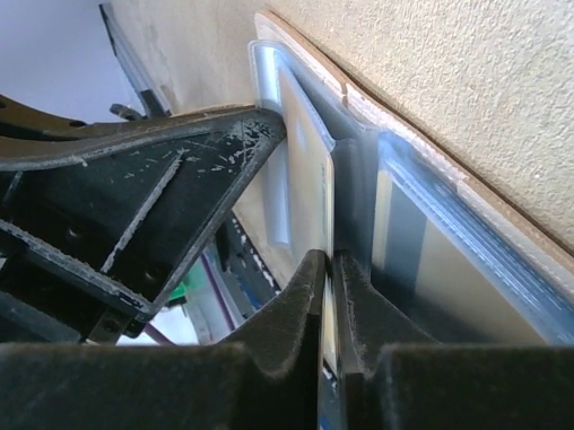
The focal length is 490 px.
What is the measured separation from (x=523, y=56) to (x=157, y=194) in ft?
0.431

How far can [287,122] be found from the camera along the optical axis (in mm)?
168

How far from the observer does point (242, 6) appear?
17.9 cm

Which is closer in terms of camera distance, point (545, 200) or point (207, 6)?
point (545, 200)

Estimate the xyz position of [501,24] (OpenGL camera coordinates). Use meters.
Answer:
(0.034, 0.031, -0.075)

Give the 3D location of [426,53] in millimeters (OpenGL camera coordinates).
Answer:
(28, 32, -94)

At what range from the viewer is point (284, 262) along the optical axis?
25.8 centimetres

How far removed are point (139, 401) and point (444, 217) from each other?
0.084m

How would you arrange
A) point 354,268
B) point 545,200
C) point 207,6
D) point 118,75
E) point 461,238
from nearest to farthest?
point 545,200
point 461,238
point 354,268
point 207,6
point 118,75

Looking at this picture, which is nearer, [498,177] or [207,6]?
[498,177]

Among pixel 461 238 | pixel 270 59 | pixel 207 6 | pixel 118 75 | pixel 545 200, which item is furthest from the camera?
pixel 118 75

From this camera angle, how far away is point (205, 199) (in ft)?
0.576

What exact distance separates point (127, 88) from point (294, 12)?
589mm

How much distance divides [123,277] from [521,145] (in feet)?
0.471

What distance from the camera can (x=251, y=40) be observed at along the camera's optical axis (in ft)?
0.599

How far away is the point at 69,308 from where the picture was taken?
17.8 cm

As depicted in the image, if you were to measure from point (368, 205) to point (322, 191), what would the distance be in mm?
22

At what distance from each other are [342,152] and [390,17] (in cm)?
4.3

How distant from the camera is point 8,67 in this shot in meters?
0.608

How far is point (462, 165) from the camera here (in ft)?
0.316

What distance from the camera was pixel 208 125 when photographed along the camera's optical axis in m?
0.167

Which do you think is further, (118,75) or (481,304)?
(118,75)

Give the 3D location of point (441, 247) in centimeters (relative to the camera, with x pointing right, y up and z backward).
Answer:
(3.5, -0.7, -10.9)
